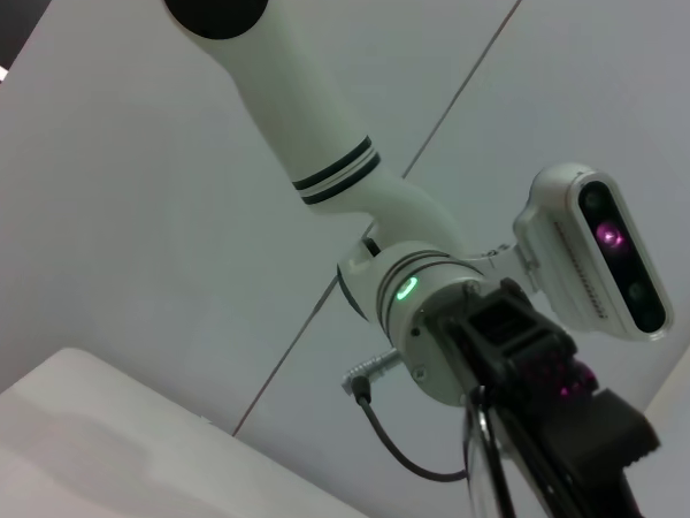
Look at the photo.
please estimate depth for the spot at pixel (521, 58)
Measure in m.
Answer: 0.702 m
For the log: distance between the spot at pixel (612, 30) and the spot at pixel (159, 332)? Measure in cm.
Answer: 55.3 cm
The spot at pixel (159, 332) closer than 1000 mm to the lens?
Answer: yep
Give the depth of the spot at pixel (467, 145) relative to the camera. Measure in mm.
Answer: 713 mm
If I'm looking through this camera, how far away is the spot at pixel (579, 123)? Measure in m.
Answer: 0.717 m
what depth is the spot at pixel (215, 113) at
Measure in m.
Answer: 0.691 m
